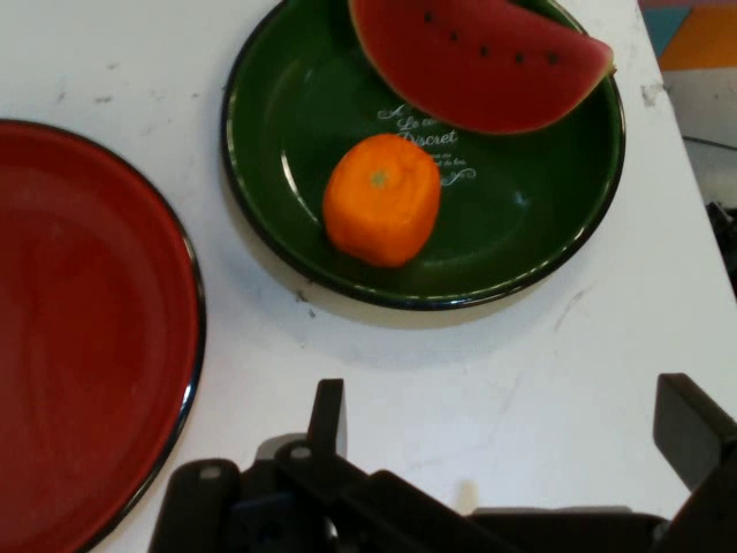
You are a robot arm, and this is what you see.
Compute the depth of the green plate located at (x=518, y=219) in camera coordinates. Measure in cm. 39.7 cm
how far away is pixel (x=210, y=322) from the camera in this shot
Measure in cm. 37.5 cm
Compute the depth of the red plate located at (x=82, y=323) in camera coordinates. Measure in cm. 36.6 cm
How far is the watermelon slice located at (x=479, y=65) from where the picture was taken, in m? 0.377 m
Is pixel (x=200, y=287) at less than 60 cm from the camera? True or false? true
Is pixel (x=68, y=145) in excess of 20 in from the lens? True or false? false
